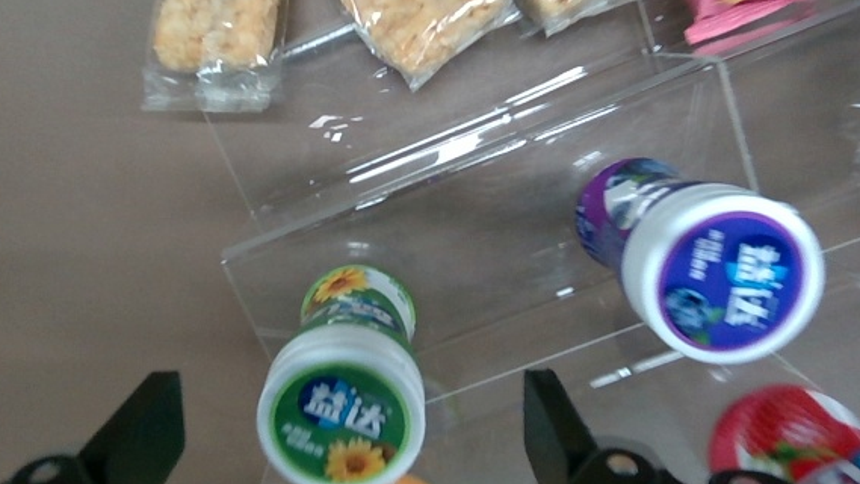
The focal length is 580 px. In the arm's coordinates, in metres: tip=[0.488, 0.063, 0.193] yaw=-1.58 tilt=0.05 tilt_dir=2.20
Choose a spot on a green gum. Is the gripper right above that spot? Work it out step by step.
Green gum: at (345, 398)
Where the gripper would land: (393, 213)
Gap right in the picture: about -0.008 m
Gap up in the picture: about -0.022 m
Picture right, in the arm's axes = (cos(yaw), sin(yaw)) = (cos(-1.58), sin(-1.58)) = (-0.009, -1.000)
Picture up, in the arm's axes = (-sin(yaw), cos(yaw)) = (1.000, -0.009)
Move = gap right * picture right + gap up * picture up = -0.008 * (-0.009, -1.000) + (-0.022) * (1.000, -0.009) = (-0.022, 0.008) m
Target = tip + move = (0.488, 0.063) + (-0.022, 0.008) = (0.466, 0.071) m
Distance to move = sqrt((-0.022)^2 + 0.008^2) = 0.023 m
Lined up (within 0.02 m)? 0.023 >= 0.02, so no
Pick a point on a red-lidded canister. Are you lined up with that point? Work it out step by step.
Red-lidded canister: at (798, 449)
Where the gripper would land: (393, 213)
Gap right in the picture: about 0.130 m
Gap up in the picture: about -0.036 m
Picture right, in the arm's axes = (cos(yaw), sin(yaw)) = (cos(-1.58), sin(-1.58)) = (-0.009, -1.000)
Picture up, in the arm's axes = (-sin(yaw), cos(yaw)) = (1.000, -0.009)
Move = gap right * picture right + gap up * picture up = 0.130 * (-0.009, -1.000) + (-0.036) * (1.000, -0.009) = (-0.037, -0.130) m
Target = tip + move = (0.488, 0.063) + (-0.037, -0.130) = (0.451, -0.067) m
Distance to move = sqrt((-0.037)^2 + (-0.130)^2) = 0.135 m
Lined up (within 0.02 m)? 0.135 >= 0.02, so no
